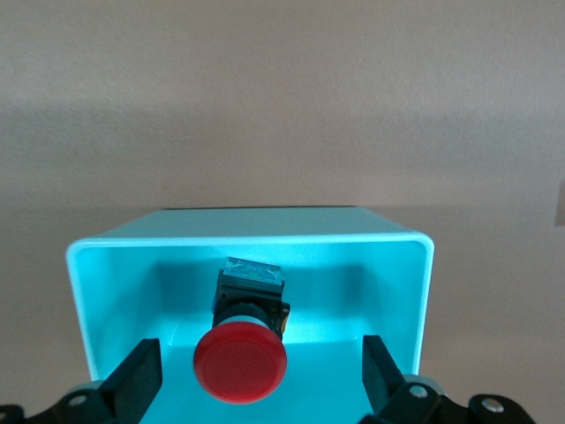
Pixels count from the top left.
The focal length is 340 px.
**Question:** Determine, in the wrist camera frame, whether the TCP must shift up or down to point straight at the cyan bin seen at (247, 237). Reply in plain English.
**Answer:** To line up on the cyan bin seen at (247, 237), the camera view shows the gripper should go up.

**Question:** What lateral offset separates the red button seen at (241, 365) from the gripper's fingertips (cm)? Reply in plain English.
**Answer:** The left-right offset of the red button seen at (241, 365) with respect to the end effector is 0.7 cm to the left.

